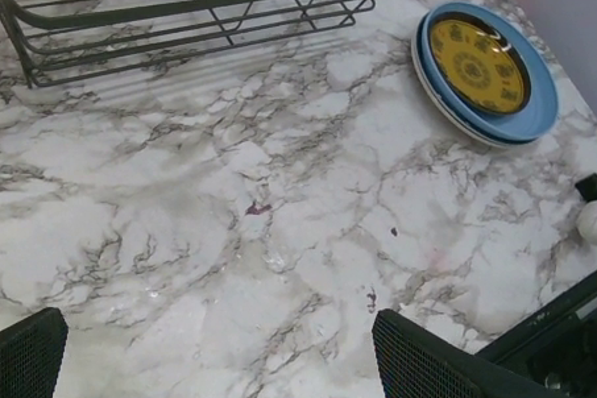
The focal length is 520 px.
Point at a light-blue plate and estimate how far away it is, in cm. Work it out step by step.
Pixel: (522, 127)
Opposite edges: (428, 13), (546, 131)
Size in pixels = √((546 - 428)² + (131 - 13)²) = 167 px
Real size ≈ 19.6 cm
Distance from the camera = focal length × real size / size in pixels = 520 × 19.6 / 167 = 61.0 cm
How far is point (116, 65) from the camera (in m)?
0.465
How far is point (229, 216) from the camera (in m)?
0.450
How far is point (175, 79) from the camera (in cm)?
48.2
